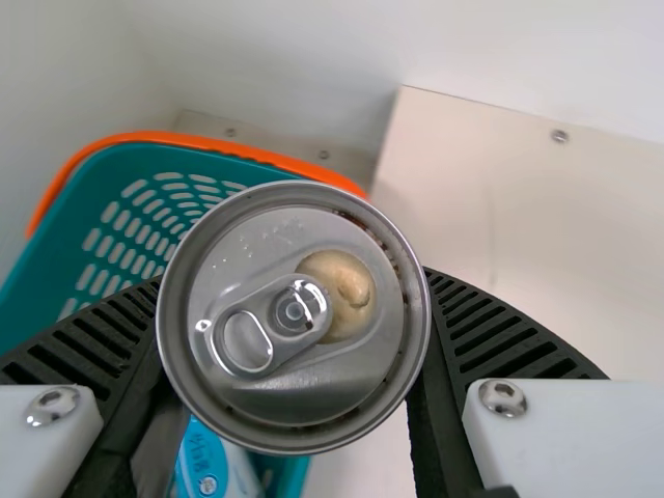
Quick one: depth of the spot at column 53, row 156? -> 42.6 cm
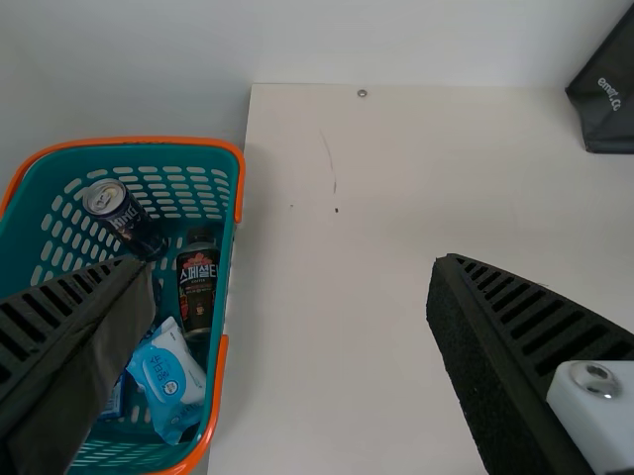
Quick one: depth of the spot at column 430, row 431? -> 38.7 cm
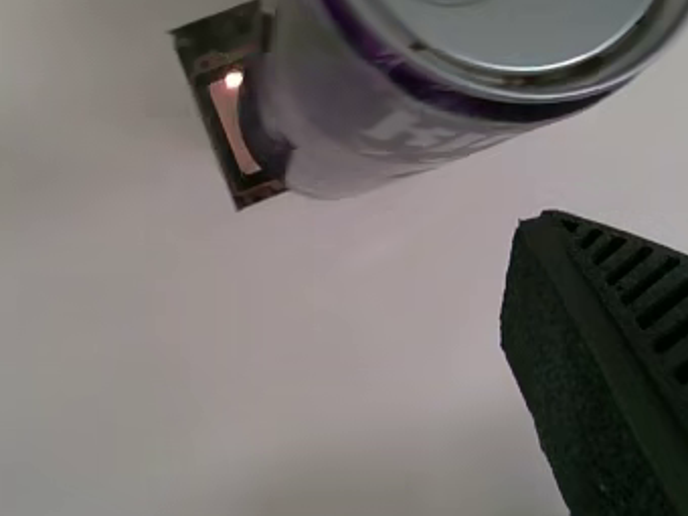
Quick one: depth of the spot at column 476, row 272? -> 26.3 cm
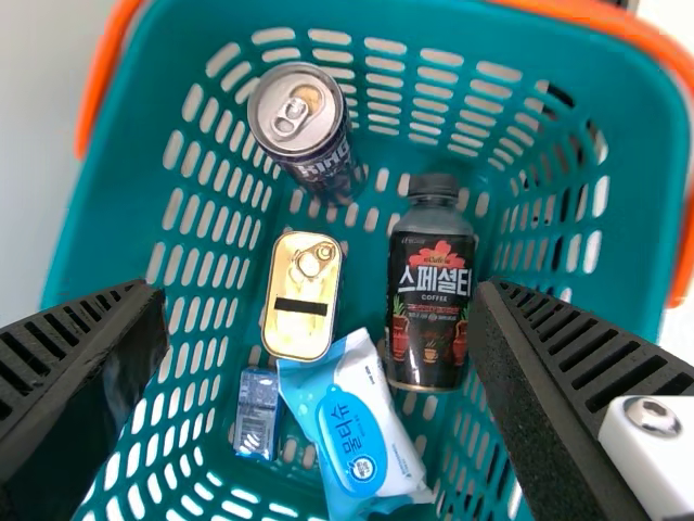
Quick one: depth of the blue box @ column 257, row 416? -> 35.6 cm
